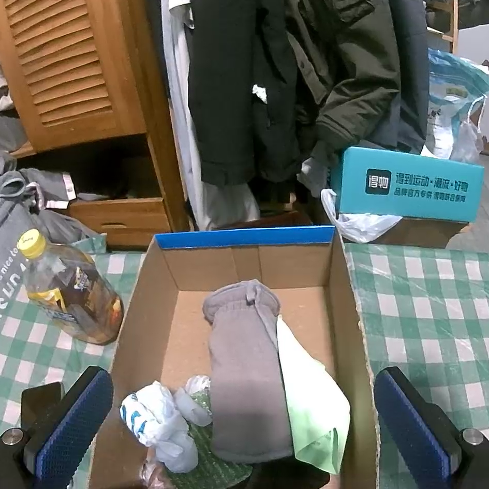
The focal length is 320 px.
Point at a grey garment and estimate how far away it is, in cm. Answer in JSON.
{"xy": [250, 421], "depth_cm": 26.8}
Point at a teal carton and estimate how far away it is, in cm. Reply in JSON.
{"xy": [371, 180], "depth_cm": 56.7}
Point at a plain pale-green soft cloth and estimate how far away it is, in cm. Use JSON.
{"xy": [316, 405], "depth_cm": 26.4}
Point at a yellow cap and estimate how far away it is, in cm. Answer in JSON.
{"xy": [32, 241], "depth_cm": 28.3}
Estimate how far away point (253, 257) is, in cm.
39.9
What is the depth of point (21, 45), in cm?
47.9
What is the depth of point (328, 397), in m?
0.268
